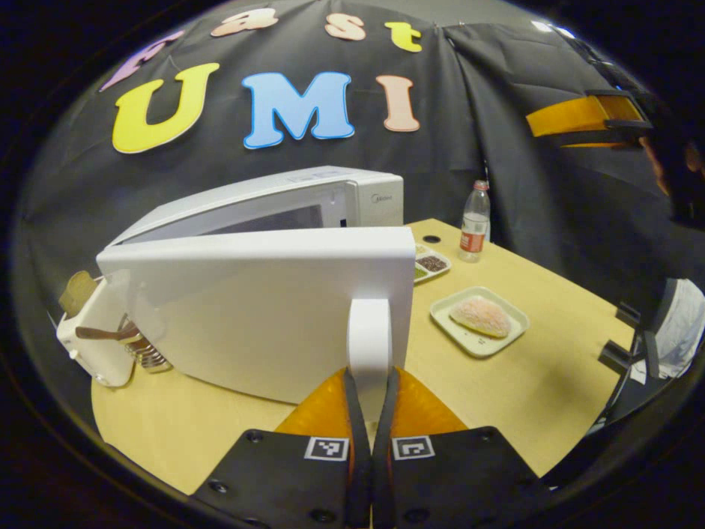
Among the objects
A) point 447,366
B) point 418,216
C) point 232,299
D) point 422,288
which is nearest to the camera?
point 232,299

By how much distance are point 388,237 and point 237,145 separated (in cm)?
65.2

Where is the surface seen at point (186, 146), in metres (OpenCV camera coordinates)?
(-0.462, -0.365, 0.459)

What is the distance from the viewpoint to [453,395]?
10.22 inches

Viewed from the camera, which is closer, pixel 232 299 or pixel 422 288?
pixel 232 299

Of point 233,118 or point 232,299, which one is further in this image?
point 233,118

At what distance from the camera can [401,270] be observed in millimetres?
124

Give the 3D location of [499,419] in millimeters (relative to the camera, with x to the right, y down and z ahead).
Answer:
(188, 234, 205)

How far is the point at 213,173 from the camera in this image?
1.779 ft

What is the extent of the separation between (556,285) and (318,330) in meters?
0.588

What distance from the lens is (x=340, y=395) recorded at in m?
0.100

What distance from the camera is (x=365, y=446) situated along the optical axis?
0.063 meters

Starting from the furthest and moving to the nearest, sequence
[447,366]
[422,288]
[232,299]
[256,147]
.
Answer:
[256,147] → [422,288] → [447,366] → [232,299]

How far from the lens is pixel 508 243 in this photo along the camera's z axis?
0.833m

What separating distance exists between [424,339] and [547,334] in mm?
243

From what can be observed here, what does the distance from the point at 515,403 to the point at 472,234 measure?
0.427 m

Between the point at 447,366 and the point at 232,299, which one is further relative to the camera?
the point at 447,366

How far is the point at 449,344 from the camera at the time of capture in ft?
1.128

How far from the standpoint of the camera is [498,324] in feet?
1.080

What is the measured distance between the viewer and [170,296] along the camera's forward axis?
0.514ft

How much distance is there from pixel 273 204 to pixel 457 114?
38.37 inches

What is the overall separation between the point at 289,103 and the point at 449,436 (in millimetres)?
816

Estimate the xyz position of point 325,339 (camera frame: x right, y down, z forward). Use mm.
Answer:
(-19, 58, 155)
